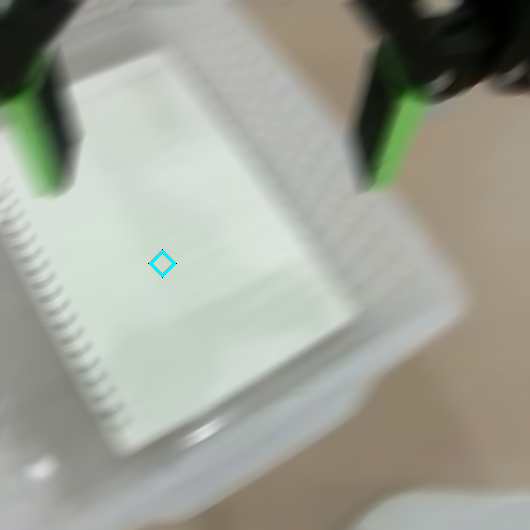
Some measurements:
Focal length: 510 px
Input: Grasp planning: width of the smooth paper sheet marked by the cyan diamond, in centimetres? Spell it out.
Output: fourteen centimetres
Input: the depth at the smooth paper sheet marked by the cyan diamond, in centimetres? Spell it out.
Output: twenty-six centimetres
